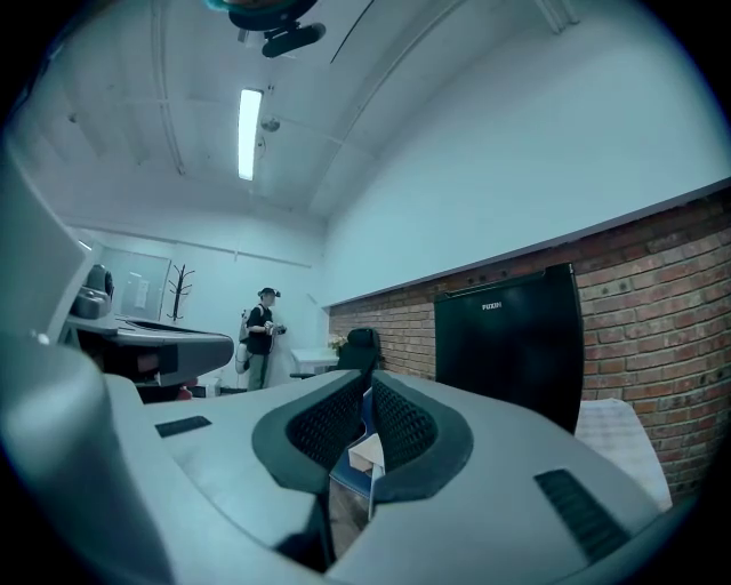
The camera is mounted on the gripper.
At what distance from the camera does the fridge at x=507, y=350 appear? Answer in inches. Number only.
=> 13.3
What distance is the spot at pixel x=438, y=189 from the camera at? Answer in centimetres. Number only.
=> 101.3
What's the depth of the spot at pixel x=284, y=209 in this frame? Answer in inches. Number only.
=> 112.4
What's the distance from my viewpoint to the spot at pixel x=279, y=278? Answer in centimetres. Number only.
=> 263.8
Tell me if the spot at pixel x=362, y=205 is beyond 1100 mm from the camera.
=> Yep
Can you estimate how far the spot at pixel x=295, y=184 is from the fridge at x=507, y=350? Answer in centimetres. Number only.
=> 313.8
